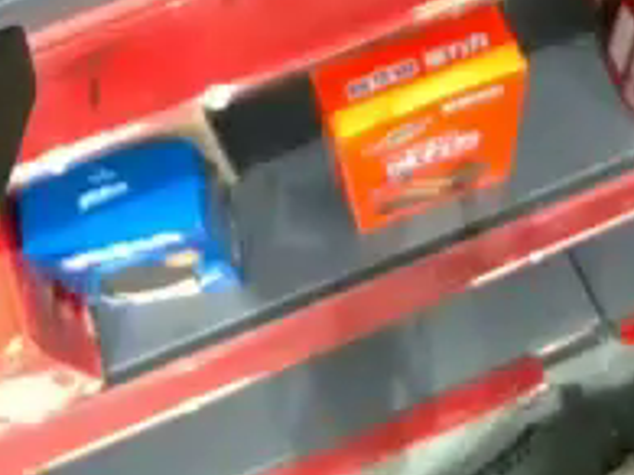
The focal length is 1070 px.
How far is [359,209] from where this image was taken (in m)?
0.627

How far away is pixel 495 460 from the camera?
1.061 m

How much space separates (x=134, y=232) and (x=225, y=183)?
0.124 m

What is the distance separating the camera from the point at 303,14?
0.930 feet

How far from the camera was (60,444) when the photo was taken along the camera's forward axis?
2.209 feet

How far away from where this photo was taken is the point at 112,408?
670 mm

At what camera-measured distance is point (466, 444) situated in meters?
1.068

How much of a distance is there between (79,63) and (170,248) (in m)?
0.307

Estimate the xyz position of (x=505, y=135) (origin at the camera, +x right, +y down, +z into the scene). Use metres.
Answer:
(0.105, -0.057, 0.594)

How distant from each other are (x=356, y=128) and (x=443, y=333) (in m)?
0.553

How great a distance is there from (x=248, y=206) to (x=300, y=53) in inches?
15.40

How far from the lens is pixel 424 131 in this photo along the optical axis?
54.2 centimetres

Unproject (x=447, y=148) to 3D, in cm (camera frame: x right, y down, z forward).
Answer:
(7.0, -4.9, 58.1)

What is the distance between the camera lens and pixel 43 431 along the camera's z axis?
66.2 cm

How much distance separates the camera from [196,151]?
0.562 m

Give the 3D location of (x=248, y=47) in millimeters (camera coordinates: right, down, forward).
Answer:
(-18, -51, 283)

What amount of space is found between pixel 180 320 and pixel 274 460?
15.34 inches
